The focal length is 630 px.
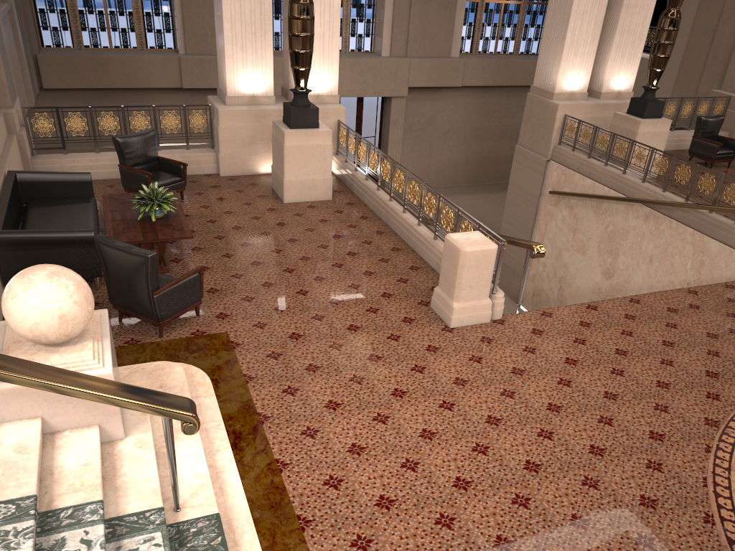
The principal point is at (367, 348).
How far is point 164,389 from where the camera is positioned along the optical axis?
4754mm

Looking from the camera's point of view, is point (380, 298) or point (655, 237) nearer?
point (380, 298)

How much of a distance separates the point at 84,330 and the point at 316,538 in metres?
1.98

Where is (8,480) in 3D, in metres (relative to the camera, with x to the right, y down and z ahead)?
(-1.88, 0.69, 3.30)

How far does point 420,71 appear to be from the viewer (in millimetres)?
16670

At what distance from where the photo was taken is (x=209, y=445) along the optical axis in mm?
4470

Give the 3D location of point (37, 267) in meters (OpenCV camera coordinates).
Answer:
(-1.94, -0.48, 3.72)

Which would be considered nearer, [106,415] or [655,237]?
[106,415]

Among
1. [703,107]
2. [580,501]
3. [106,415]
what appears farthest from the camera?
[703,107]

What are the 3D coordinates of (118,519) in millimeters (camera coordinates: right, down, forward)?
(-1373, 946, 3480)

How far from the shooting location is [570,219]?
11.2m

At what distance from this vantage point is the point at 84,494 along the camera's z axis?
3.42 meters

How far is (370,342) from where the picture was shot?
5.78 meters

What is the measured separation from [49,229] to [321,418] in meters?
3.78

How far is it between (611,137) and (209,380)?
8.15 metres

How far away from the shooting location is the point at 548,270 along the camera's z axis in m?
12.0

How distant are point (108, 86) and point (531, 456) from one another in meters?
13.8

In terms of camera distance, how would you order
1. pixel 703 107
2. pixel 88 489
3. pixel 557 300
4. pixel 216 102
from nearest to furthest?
pixel 88 489
pixel 216 102
pixel 557 300
pixel 703 107

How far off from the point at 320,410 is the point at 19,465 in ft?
6.98

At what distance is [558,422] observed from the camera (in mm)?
4945

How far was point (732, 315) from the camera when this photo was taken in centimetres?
669

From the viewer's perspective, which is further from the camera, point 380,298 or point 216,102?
point 216,102

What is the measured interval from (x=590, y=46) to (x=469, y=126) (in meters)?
7.92
